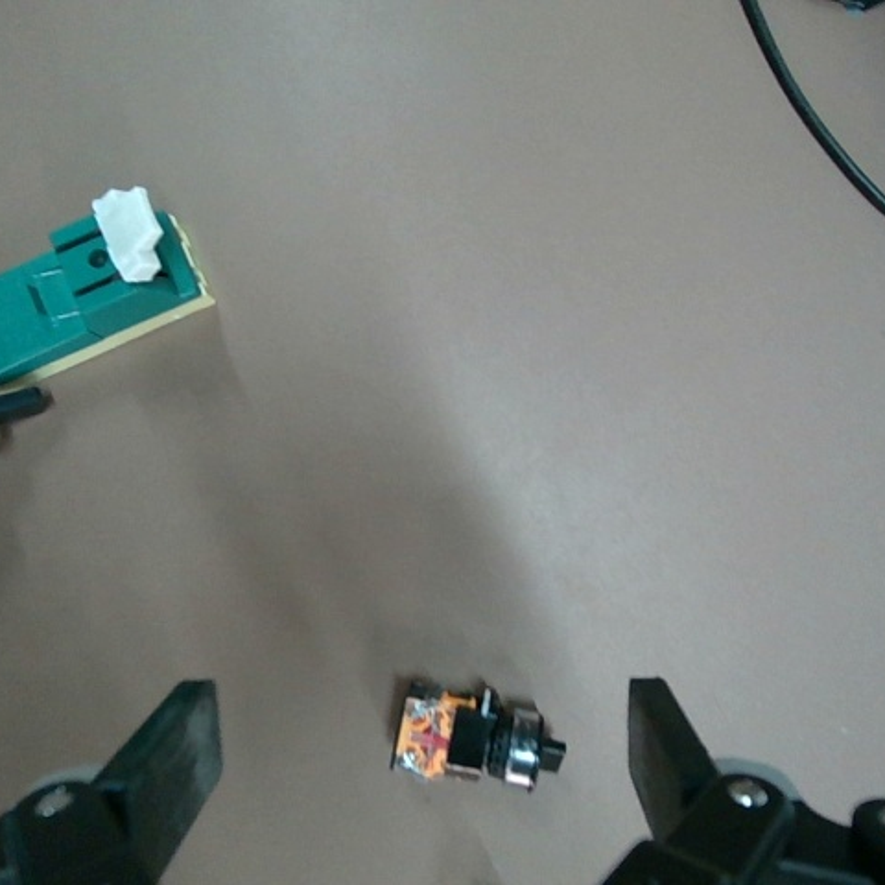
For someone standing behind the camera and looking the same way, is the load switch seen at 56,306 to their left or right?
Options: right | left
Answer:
left
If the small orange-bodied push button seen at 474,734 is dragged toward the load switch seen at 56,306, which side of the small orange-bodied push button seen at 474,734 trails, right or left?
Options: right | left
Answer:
right
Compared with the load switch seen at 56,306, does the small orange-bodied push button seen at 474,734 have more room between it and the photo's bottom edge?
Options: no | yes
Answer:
no
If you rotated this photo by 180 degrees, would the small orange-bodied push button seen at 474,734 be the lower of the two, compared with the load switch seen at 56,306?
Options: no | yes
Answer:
no
